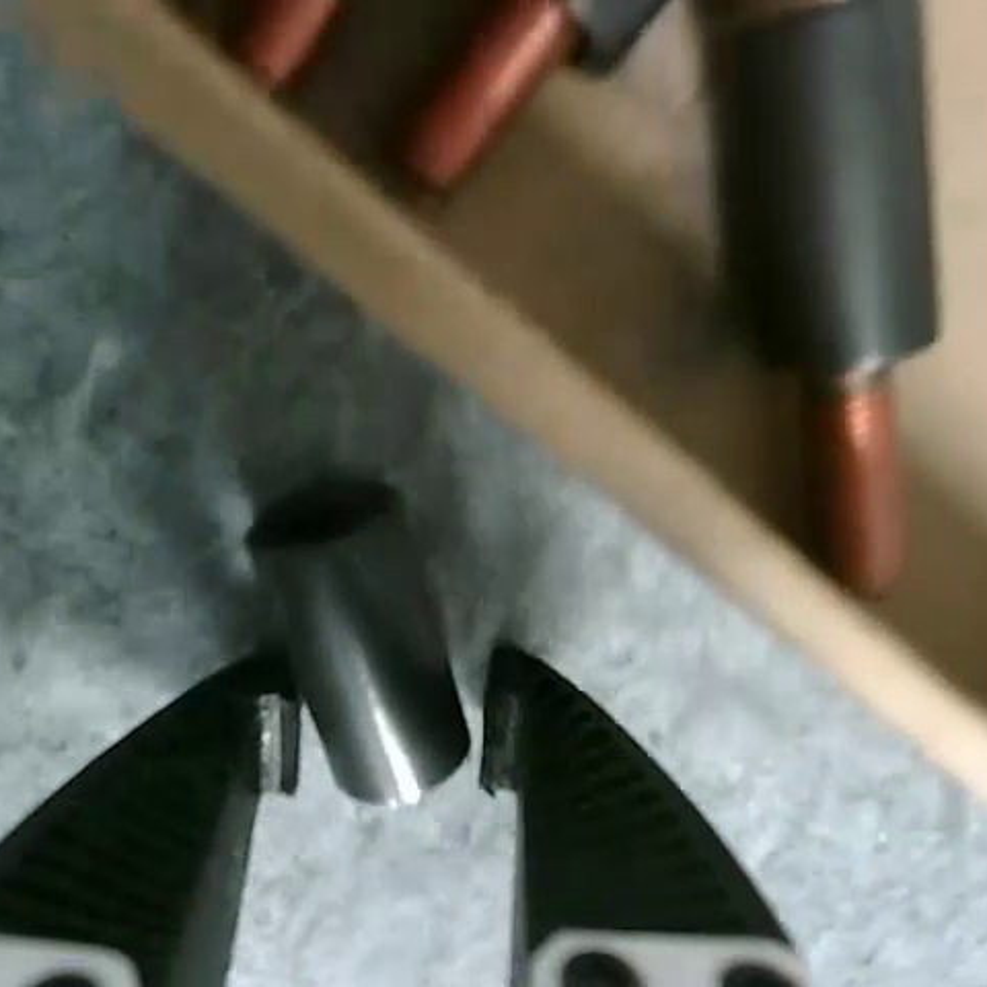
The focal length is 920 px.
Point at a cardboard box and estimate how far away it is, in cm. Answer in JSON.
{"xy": [517, 381], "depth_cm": 6.9}
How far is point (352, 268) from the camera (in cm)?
6.5
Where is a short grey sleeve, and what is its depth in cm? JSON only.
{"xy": [360, 659], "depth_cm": 11.1}
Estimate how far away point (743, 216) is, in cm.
11.1
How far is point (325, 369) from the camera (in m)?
0.116
